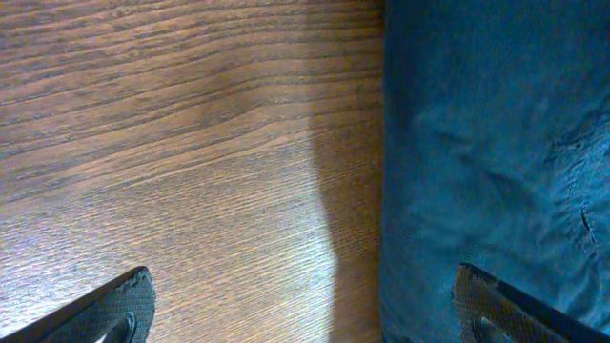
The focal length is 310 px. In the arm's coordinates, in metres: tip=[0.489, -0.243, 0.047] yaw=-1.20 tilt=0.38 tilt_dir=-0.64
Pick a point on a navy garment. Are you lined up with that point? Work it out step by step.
Navy garment: pixel (497, 84)
Where the gripper would land: (267, 217)
Offset right in the image ≈ 0.111 m
Offset up in the image ≈ 0.061 m
Image right, in the arm's axes = (cos(yaw), sin(yaw)) = (cos(-1.20), sin(-1.20)) = (0.362, -0.932)
Image up, in the arm's axes = (-sin(yaw), cos(yaw)) = (0.932, 0.362)
Move = offset right * image right + offset up * image up = 0.111 * (0.362, -0.932) + 0.061 * (0.932, 0.362) = (0.097, -0.081) m
New position = tip + move = (0.489, -0.243) + (0.097, -0.081) = (0.586, -0.324) m
Length of the move = sqrt(0.097^2 + (-0.081)^2) = 0.126 m
Lined up (within 0.02 m)? 0.126 >= 0.02, so no
